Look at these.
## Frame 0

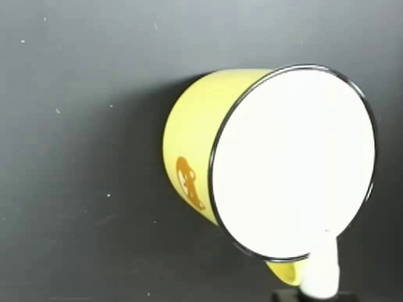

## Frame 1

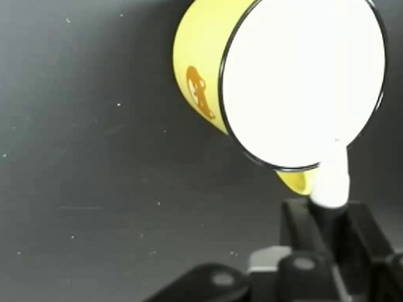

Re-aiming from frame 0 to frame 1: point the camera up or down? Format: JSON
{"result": "down"}
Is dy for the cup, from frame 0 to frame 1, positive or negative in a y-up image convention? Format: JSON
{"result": "positive"}
